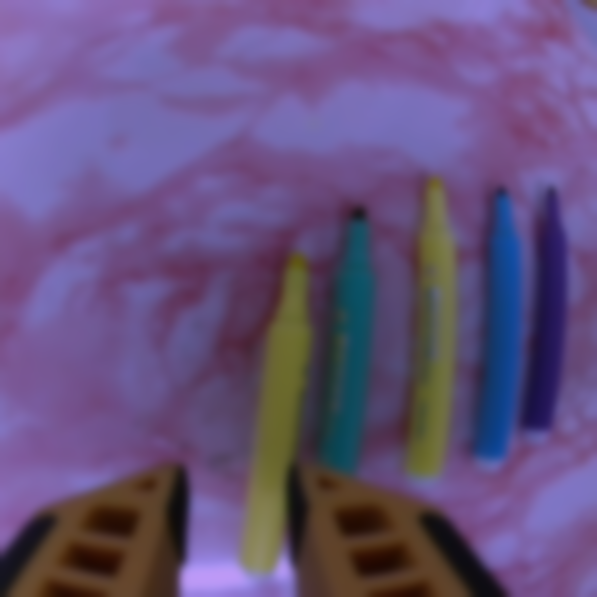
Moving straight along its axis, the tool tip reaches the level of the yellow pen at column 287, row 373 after 5 centimeters.
